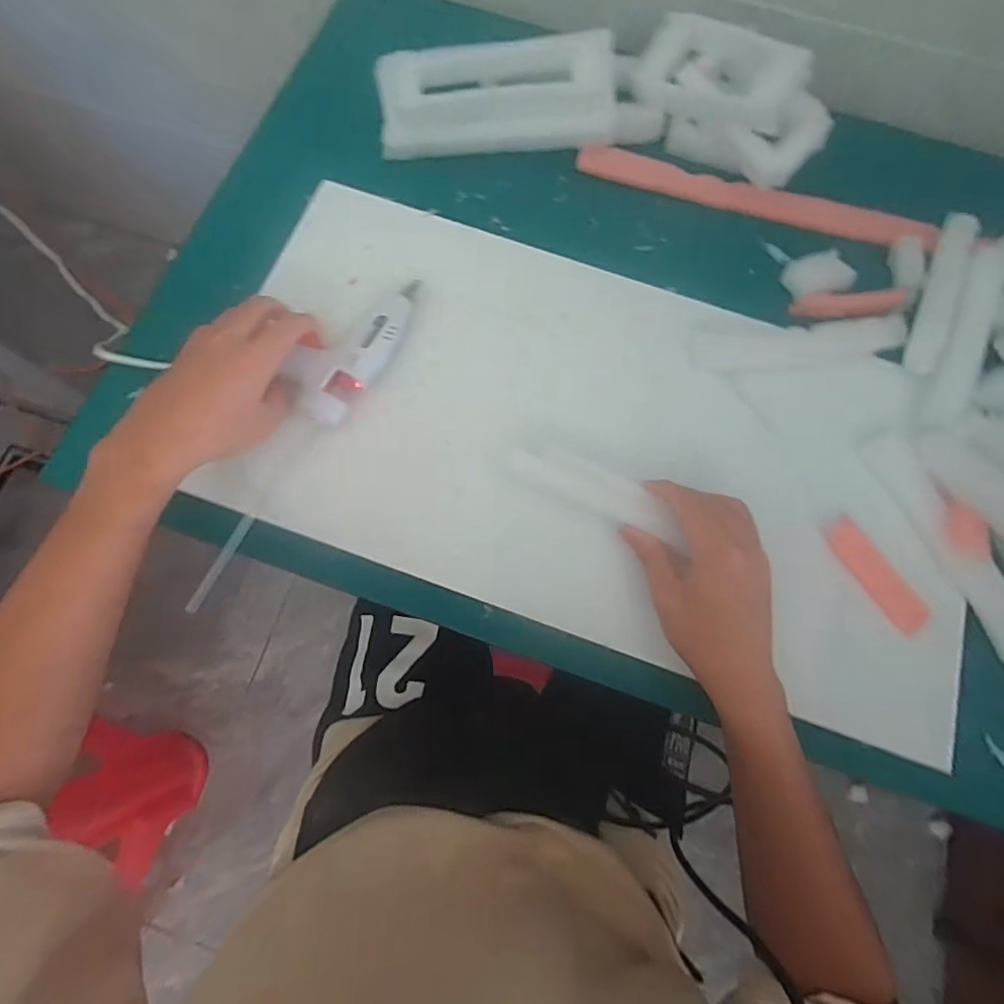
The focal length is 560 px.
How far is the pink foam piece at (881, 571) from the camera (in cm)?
41.0
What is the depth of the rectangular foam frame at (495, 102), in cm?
50.0
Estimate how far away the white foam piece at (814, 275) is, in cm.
49.1
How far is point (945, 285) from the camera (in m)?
0.455
